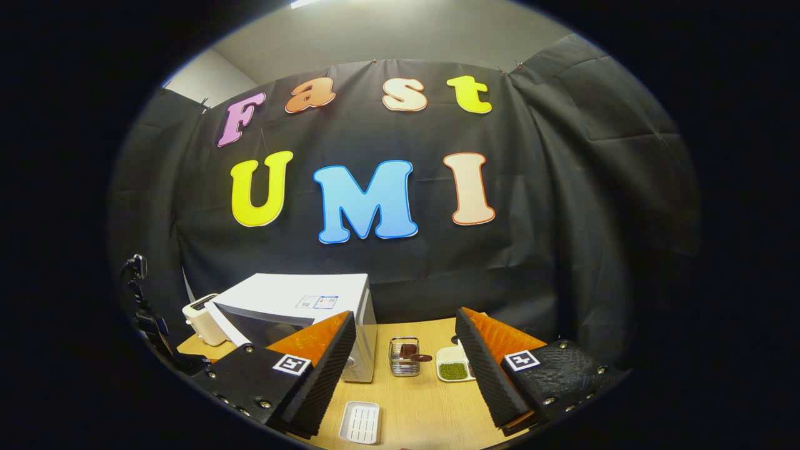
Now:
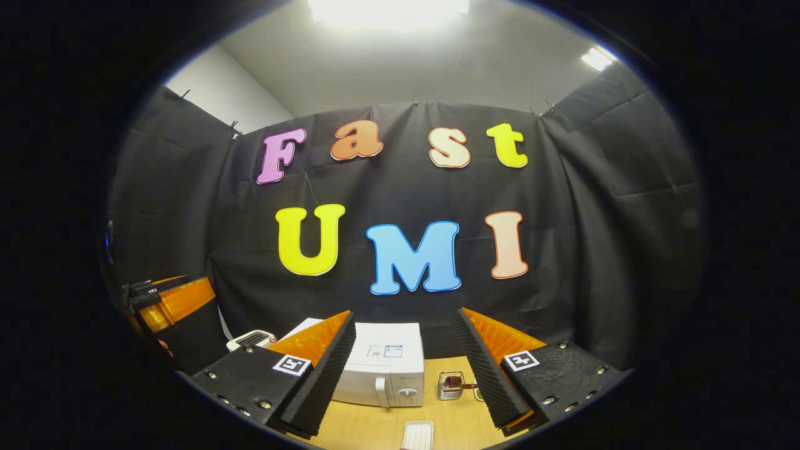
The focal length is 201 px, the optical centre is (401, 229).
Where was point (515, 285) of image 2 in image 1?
[482, 235]
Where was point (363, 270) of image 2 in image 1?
[311, 217]
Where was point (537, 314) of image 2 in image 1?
[510, 271]
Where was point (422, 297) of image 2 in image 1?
[374, 246]
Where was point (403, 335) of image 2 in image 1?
[346, 287]
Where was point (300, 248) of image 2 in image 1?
[250, 199]
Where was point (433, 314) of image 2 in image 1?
[388, 265]
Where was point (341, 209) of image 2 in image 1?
[289, 154]
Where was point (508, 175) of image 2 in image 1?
[470, 120]
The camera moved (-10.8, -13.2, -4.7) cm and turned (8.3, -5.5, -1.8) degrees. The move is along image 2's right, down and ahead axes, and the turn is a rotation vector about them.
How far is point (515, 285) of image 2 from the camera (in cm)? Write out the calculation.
Match in image 1: (482, 235)
Lens distortion: too large to triangulate
Depth ≈ 69.6 cm
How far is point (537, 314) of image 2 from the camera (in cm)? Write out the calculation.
Match in image 1: (510, 271)
Lens distortion: too large to triangulate
Depth ≈ 65.0 cm
